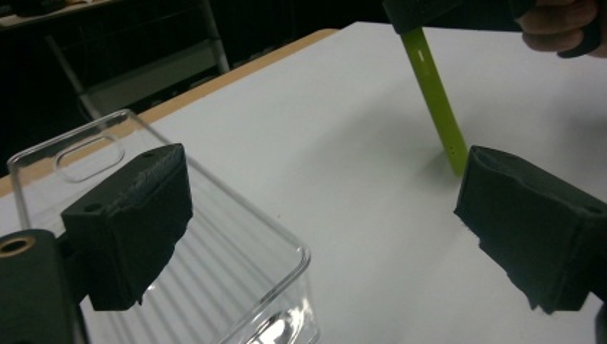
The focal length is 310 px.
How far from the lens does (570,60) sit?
1.339 ft

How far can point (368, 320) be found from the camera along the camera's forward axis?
0.184 m

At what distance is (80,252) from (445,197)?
9.78 inches

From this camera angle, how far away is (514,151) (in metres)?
0.285

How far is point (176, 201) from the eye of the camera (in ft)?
0.287

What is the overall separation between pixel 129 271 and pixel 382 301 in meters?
0.163

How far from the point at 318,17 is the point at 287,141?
128.0 centimetres

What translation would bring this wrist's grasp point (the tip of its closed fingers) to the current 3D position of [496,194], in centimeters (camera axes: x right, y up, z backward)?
(4.0, -0.4, 3.2)

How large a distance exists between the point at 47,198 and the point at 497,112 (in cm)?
48.8

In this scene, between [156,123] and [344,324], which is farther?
[156,123]

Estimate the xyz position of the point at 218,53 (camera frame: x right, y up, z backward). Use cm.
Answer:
(-49.0, 68.5, -178.8)

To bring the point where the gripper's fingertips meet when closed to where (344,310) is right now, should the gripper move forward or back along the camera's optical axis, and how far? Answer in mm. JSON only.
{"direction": "forward", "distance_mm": 80}

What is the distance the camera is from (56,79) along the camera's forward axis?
1323mm

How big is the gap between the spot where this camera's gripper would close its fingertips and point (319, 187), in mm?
170

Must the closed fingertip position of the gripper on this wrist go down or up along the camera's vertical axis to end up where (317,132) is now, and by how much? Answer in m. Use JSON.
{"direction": "up", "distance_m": 0.047}

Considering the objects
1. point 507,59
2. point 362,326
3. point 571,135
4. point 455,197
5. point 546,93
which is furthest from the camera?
point 507,59

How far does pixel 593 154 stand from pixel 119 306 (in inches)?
14.06

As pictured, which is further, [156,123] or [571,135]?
[156,123]

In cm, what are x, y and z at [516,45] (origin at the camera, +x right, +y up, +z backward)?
(32.5, 19.4, -47.0)

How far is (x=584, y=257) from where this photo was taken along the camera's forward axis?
62mm

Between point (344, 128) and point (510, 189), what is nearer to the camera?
point (510, 189)

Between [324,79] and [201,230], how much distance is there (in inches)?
11.96

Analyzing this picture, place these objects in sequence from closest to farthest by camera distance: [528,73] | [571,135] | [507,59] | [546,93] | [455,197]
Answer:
1. [455,197]
2. [571,135]
3. [546,93]
4. [528,73]
5. [507,59]

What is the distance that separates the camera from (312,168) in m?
0.303

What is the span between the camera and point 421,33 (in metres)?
0.204

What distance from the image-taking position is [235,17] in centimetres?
226.1

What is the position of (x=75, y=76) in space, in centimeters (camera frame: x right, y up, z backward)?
(-99.7, 41.8, -134.6)
